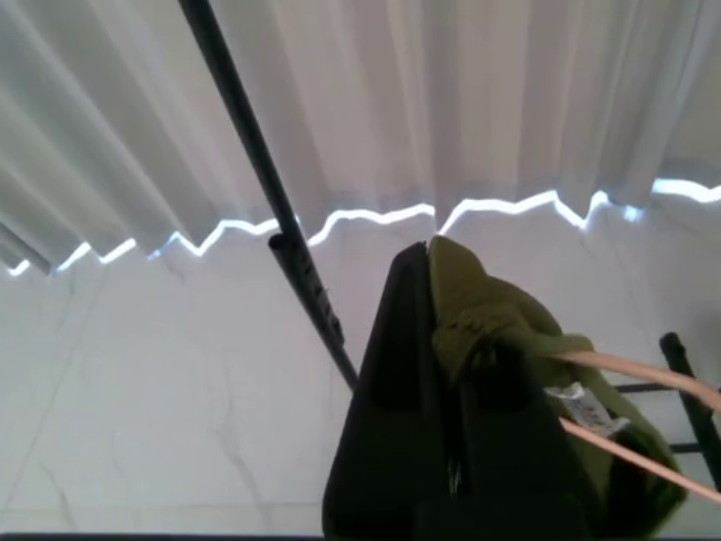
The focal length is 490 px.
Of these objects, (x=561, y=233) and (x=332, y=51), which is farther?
(x=561, y=233)

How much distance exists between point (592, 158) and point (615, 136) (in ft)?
0.257

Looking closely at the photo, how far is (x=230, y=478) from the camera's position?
1.205 m

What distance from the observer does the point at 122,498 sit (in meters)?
1.231

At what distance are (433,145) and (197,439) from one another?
0.989 meters

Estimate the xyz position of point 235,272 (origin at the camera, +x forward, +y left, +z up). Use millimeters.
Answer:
(1556, 388, -7)

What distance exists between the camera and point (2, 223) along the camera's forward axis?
155.5cm

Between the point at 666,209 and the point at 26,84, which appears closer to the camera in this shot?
the point at 26,84

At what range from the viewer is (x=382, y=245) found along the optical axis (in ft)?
4.943

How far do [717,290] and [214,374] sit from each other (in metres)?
1.381

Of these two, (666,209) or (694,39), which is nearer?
(694,39)

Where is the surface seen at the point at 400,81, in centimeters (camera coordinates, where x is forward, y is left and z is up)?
(118.6, -10.1, 46.1)

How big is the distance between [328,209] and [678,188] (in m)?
1.068

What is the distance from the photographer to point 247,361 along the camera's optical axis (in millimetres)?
1377

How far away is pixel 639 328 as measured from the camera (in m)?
1.220

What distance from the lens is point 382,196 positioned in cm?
149.6

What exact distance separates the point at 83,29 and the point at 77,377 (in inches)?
36.82

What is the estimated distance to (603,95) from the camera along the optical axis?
1152 mm

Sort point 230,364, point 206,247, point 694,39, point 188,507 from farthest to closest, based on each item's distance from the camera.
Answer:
point 206,247 > point 230,364 > point 188,507 > point 694,39

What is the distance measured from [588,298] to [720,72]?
626 mm

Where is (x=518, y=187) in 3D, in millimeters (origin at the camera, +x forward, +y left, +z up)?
(1440, -481, 251)

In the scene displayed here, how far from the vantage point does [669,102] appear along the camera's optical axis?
1.138 meters

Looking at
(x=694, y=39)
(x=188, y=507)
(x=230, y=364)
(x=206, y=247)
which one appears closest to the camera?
(x=694, y=39)
